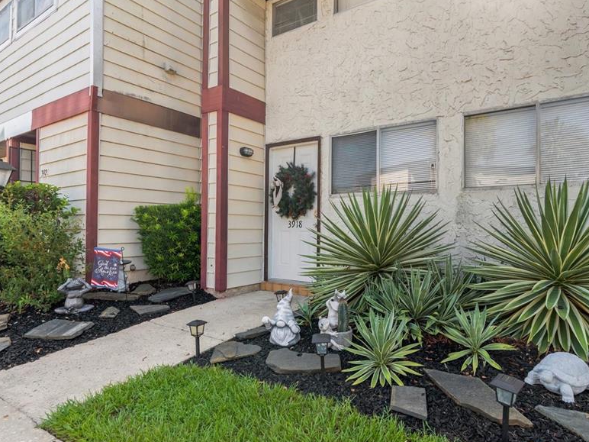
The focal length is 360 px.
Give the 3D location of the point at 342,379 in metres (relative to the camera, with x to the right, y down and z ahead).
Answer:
(0.38, 1.21, 2.69)

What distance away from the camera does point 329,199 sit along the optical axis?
212 inches

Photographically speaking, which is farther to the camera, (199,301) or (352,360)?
(199,301)

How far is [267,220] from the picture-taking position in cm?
617

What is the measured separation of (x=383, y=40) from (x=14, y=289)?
582cm

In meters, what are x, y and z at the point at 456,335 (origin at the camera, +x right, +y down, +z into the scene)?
(1.34, 0.94, 2.82)

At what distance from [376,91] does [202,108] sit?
8.78 feet

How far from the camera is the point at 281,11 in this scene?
620 cm

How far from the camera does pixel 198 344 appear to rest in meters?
3.28

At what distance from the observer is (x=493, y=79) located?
4.10m

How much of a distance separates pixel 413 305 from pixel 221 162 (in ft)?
11.6

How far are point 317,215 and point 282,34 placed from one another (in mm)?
3191

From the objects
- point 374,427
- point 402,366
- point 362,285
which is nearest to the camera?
point 374,427

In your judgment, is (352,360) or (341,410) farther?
(352,360)

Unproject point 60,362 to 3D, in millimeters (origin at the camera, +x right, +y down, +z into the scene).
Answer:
(-2129, 1298, 3486)

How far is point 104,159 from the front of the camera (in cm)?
563

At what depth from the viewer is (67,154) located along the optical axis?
598 cm

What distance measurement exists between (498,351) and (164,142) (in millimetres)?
5845

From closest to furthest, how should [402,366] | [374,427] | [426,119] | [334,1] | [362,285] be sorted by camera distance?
1. [374,427]
2. [402,366]
3. [362,285]
4. [426,119]
5. [334,1]

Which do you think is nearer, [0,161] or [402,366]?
[402,366]

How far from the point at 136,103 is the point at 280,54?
8.15 ft

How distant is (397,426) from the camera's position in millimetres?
2038

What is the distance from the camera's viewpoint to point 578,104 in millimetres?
3624
